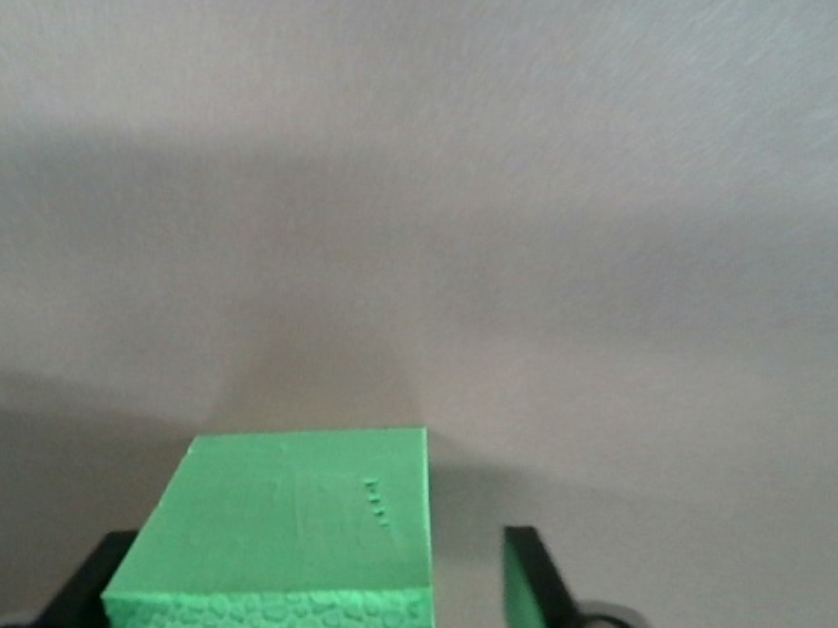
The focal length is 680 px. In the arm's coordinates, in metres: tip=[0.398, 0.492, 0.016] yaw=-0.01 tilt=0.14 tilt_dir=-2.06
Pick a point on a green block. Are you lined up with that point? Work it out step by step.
Green block: at (275, 576)
Going straight down, the gripper lands at: (323, 546)
Error right in the picture ≈ -0.004 m
Error up in the picture ≈ 0.017 m (as if seen from straight overhead; perspective puts the point's pixel below the landing spot)
Picture right, in the arm's axes = (cos(yaw), sin(yaw)) = (cos(-0.01), sin(-0.01)) = (1.000, -0.010)
Picture up, in the arm's axes = (-sin(yaw), cos(yaw)) = (0.010, 1.000)
Move = error right × picture right + error up × picture up = -0.004 × (1.000, -0.010) + 0.017 × (0.010, 1.000) = (-0.004, 0.017) m
Goal = tip + move = (0.398, 0.492) + (-0.004, 0.017) = (0.394, 0.509) m
Distance to move = √((-0.004)² + 0.017²) = 0.017 m
Lined up (within 0.02 m)? 0.017 < 0.02, so yes
